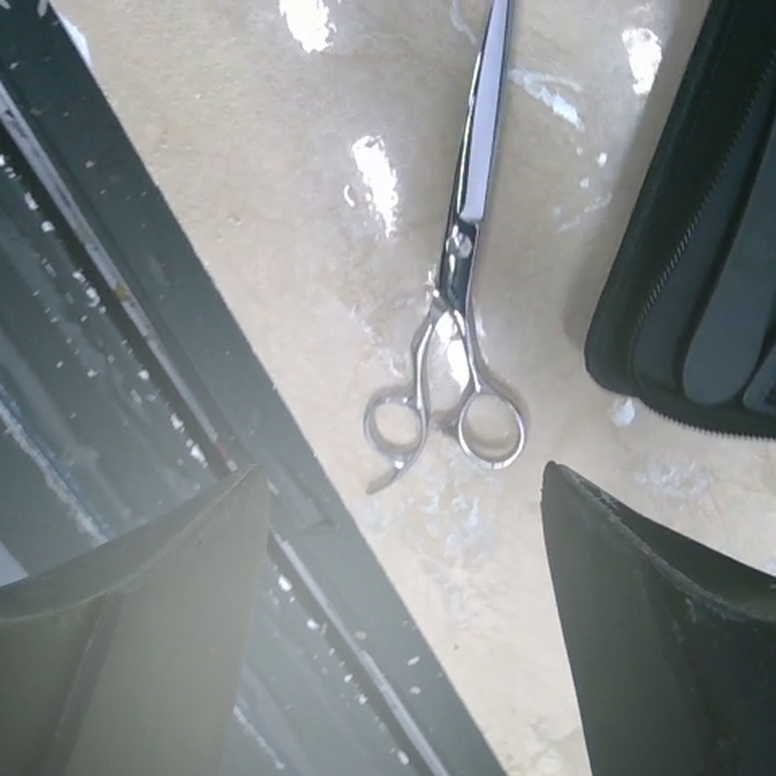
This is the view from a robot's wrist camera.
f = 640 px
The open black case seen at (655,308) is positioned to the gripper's right.
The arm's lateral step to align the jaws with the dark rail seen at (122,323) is 0.100 metres left.
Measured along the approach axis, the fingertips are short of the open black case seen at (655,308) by 0.046 metres.
